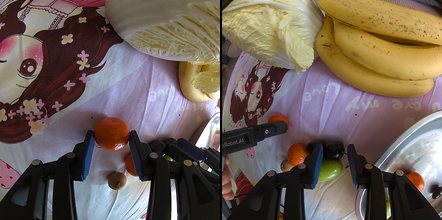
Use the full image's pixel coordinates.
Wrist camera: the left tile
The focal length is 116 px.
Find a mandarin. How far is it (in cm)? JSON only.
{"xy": [111, 133], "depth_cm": 11.7}
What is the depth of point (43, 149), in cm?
13.3
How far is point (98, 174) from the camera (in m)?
0.167
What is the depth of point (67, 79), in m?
0.138
